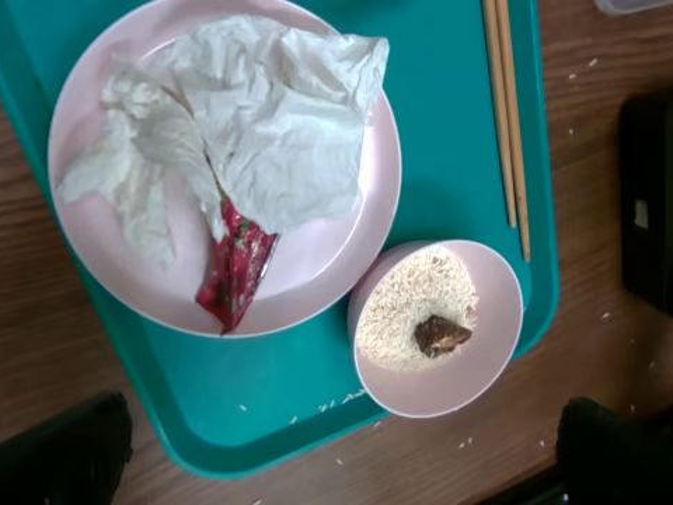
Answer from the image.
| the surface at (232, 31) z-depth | 214 mm |
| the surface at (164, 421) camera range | 281 mm |
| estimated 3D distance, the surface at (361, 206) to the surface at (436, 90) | 90 mm |
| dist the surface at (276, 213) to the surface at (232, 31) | 89 mm |
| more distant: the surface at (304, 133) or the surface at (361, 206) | The surface at (361, 206) |
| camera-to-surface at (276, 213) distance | 237 mm |
